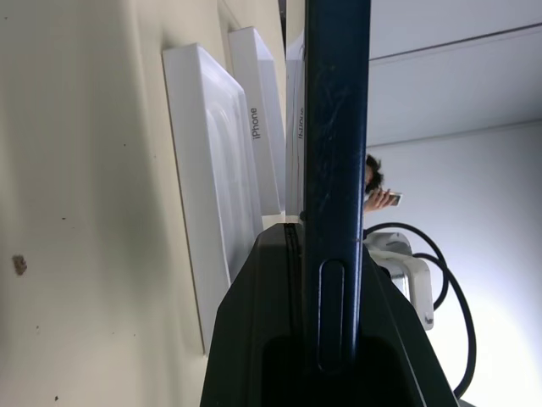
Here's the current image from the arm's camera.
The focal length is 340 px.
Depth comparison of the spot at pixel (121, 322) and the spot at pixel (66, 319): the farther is the spot at pixel (121, 322).
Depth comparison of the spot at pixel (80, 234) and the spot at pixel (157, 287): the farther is the spot at pixel (157, 287).
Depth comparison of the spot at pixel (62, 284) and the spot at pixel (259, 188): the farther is the spot at pixel (259, 188).
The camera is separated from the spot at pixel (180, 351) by 16.8 cm.
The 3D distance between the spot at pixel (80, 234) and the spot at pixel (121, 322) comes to 3.9 cm.
